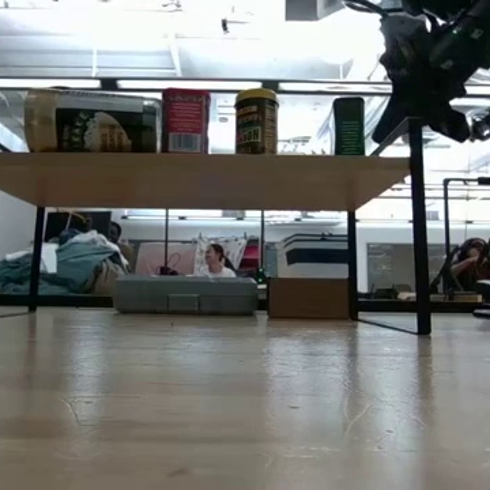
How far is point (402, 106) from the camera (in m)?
0.498
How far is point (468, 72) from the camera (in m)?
0.483
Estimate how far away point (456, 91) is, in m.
0.496
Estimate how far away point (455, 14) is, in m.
0.524
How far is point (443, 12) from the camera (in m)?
0.512
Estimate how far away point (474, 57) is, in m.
0.474
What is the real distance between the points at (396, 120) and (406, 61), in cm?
9.1
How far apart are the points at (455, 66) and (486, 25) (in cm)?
5.3
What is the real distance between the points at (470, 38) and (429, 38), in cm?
7.4
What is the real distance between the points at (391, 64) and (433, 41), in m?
0.117
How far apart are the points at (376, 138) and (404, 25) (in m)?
0.121
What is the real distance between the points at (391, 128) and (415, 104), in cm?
3.5
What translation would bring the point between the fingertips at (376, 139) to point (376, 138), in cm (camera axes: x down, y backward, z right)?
0.0, 0.5, -0.2
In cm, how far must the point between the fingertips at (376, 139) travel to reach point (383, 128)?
1.5
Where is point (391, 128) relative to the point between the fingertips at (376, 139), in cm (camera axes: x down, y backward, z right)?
-0.9, 1.6, 1.2
